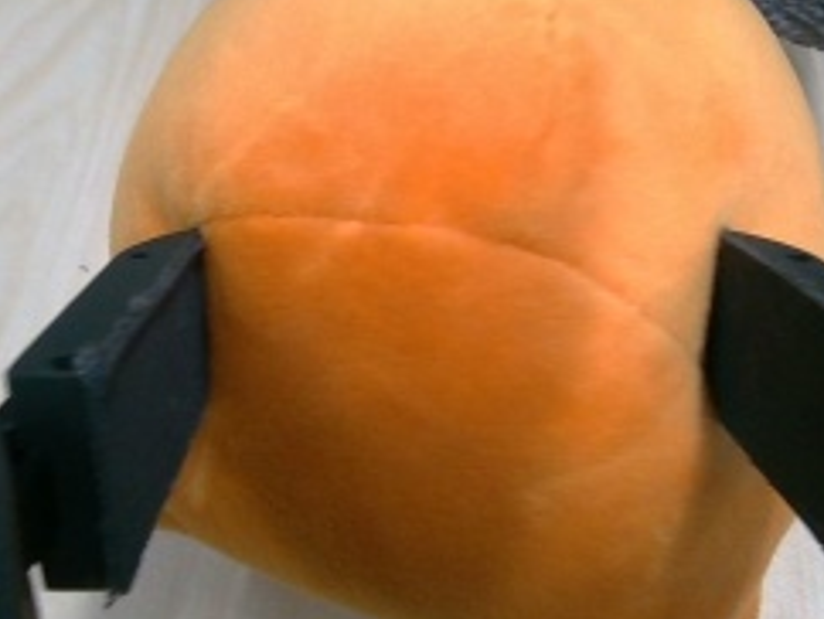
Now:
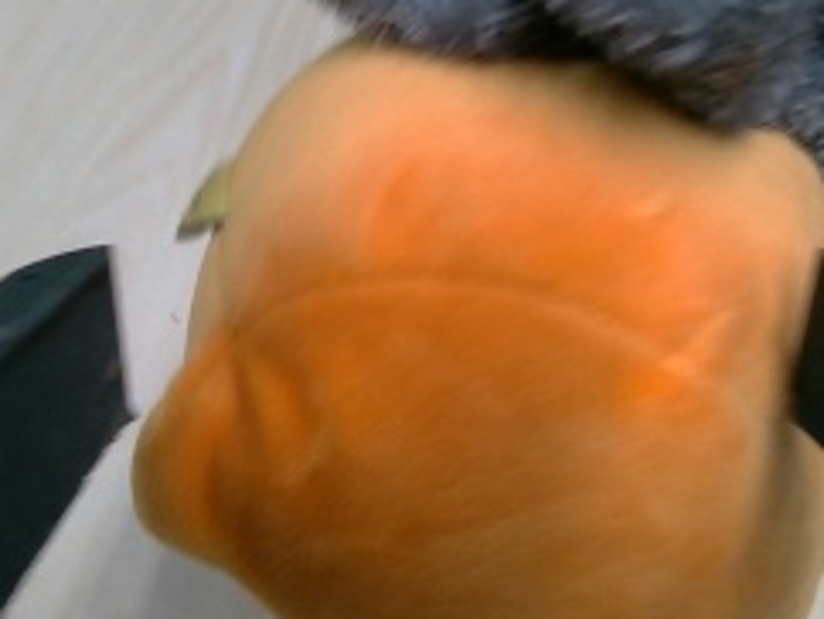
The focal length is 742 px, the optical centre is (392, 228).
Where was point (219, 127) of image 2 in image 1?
[123, 61]
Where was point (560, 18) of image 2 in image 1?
moved
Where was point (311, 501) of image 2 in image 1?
moved
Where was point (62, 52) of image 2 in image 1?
out of view
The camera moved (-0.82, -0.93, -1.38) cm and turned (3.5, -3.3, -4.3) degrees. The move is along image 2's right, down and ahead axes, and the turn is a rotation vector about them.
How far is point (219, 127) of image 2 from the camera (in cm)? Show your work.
Match in image 1: (123, 61)
Lens distortion: small
With the camera's turn undone = (123, 61) rotated by (-3.5, 3.3, 4.3) degrees = (184, 93)
Shift in x = 184 - 219 = -35 px
Pixels from centre = 184 - 392 = -208 px
Depth = (focal length * move right - pixels from centre * move ahead) / shift = (742 * (-0.82) - (-208) * (-1.38)) / (-35) = (-608.44 - 287.04) / (-35) = -895.48 / (-35) = 25.6 cm
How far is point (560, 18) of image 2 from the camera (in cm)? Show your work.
Match in image 1: it moved, so can't triangulate
Estimated depth ≈ 10.1 cm
